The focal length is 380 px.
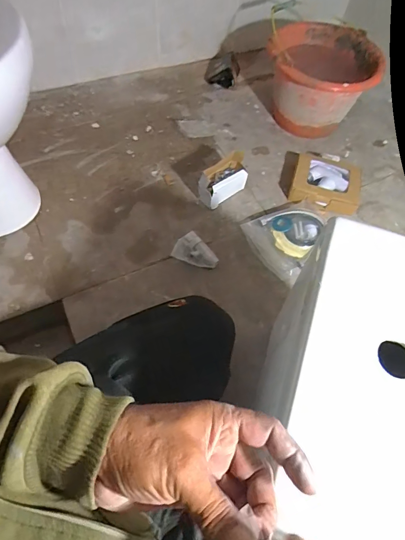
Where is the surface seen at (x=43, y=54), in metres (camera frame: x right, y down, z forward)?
(-0.446, -0.606, 1.056)

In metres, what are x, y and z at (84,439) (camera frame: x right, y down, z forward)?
(-0.076, 0.109, 0.241)

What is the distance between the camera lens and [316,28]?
989 mm

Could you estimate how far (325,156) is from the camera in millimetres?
966

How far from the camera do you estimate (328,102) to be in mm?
905

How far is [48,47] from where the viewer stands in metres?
1.038

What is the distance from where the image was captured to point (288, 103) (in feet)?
3.223

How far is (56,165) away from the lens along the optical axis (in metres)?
0.951

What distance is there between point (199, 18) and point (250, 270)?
2.802 feet

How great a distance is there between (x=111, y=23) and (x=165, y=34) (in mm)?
169

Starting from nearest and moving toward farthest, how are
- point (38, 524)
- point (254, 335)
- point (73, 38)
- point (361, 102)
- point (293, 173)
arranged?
point (38, 524) → point (254, 335) → point (293, 173) → point (73, 38) → point (361, 102)

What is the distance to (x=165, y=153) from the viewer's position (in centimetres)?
97.9

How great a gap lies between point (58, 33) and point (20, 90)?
583 millimetres

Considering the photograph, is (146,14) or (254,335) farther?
(146,14)

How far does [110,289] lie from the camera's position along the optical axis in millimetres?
781

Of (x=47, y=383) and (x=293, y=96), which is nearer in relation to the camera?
(x=47, y=383)

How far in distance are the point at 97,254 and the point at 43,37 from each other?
0.640 m

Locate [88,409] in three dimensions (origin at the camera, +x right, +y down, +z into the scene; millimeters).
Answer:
(-76, 93, 251)

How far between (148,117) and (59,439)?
3.235 feet

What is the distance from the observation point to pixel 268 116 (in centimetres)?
107.5

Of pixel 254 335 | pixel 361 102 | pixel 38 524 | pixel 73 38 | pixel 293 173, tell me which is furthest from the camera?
pixel 361 102

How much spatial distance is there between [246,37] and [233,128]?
385 mm

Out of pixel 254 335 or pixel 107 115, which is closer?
pixel 254 335
